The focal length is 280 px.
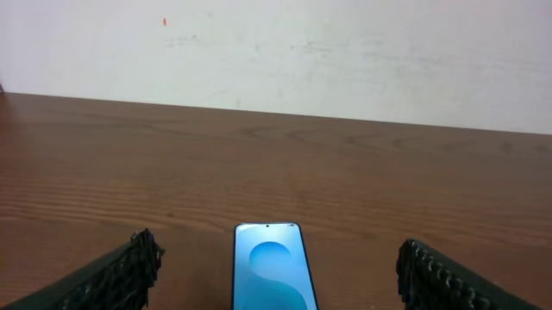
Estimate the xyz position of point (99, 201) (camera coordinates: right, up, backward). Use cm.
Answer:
(-21.8, -5.7, -33.9)

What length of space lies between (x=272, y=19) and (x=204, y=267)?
1.453 feet

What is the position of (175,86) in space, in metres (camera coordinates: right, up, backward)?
(-0.214, 0.143, -0.580)

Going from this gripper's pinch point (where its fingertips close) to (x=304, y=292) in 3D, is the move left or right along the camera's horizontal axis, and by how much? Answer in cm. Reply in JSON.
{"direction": "right", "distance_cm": 2.4}

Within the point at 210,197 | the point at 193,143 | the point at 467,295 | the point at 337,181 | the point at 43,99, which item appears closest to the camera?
the point at 467,295

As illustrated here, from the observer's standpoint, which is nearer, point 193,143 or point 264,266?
point 264,266

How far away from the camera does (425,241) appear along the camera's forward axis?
32.9 centimetres

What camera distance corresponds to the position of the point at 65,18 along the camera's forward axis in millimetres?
510

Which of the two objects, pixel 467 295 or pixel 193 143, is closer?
pixel 467 295

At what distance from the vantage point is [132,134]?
18.90 inches

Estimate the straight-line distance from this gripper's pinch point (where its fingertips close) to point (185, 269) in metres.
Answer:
0.212

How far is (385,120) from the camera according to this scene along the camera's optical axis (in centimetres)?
63.3

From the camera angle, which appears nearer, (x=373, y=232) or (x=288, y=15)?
(x=373, y=232)

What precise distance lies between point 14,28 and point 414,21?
2.461 ft

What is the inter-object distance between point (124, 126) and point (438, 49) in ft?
2.039

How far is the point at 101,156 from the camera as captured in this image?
0.420 meters

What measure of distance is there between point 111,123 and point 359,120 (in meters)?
0.498

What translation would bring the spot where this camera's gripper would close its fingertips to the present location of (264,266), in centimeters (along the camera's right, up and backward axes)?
(-1.3, -7.4, -17.7)

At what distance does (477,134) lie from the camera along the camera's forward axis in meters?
0.614

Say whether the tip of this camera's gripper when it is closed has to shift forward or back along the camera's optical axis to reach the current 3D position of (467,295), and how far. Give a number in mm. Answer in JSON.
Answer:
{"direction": "back", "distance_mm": 32}

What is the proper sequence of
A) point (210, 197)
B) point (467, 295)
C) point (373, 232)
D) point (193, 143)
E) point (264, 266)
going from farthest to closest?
point (193, 143)
point (210, 197)
point (373, 232)
point (264, 266)
point (467, 295)

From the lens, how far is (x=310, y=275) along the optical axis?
0.894ft

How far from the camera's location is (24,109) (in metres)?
0.526

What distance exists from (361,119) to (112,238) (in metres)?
0.522

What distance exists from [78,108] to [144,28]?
0.677 ft

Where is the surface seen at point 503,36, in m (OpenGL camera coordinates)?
(0.443, 0.235, -0.547)

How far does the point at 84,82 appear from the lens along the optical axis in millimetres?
570
